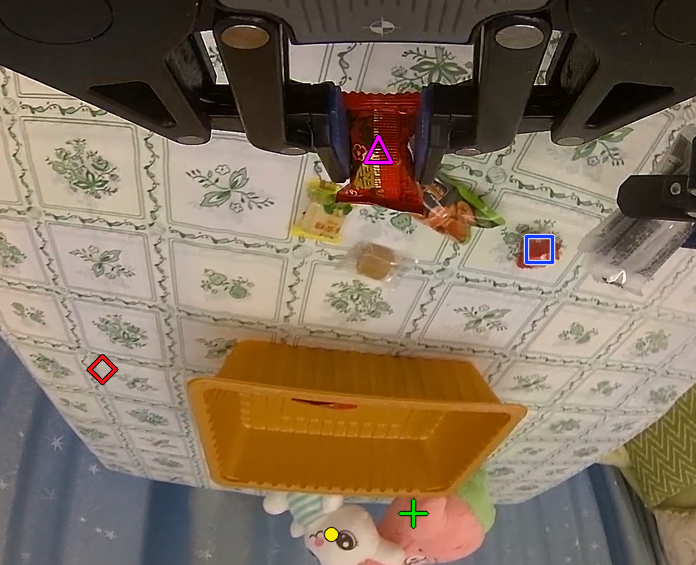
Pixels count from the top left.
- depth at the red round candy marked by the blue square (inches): 11.2
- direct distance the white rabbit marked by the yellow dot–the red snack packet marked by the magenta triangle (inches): 22.0
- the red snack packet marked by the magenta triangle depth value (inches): 5.1
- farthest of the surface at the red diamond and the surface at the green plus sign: surface at the green plus sign
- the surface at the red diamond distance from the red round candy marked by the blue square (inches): 16.4
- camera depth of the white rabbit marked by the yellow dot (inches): 21.6
